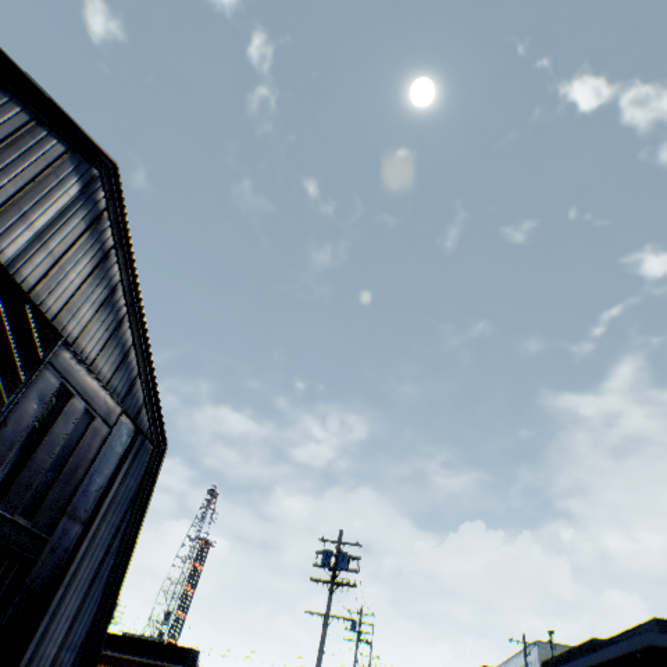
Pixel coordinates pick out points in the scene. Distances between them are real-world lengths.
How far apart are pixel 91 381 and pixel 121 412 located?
93.6 inches

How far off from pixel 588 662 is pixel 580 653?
5.29 metres

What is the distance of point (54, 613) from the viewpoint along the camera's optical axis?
16.3 m

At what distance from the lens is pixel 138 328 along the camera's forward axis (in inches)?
798

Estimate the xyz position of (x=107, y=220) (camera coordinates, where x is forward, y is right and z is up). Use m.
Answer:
(18.18, -8.89, 4.40)

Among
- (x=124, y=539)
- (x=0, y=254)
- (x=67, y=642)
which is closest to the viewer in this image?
(x=0, y=254)

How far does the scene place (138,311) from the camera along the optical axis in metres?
20.1

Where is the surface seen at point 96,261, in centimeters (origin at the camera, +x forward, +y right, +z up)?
(1767, -910, 268)

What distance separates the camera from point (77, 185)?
16.6m

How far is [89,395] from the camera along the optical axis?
17.4 m

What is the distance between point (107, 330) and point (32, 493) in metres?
6.49

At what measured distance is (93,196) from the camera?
1740 centimetres

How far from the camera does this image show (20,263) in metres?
14.5

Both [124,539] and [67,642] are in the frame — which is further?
[124,539]

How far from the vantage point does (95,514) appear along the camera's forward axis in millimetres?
17904

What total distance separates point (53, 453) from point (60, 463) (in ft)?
2.36

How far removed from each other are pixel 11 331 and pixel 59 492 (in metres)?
9.89

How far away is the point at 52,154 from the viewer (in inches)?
610

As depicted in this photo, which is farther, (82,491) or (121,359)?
(121,359)

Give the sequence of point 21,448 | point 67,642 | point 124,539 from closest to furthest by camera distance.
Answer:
point 67,642
point 124,539
point 21,448

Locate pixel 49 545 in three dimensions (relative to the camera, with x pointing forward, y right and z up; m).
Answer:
(15.96, -10.10, -7.61)

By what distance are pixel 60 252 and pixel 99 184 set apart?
3.37 meters

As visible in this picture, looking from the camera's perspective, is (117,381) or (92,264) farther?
(117,381)
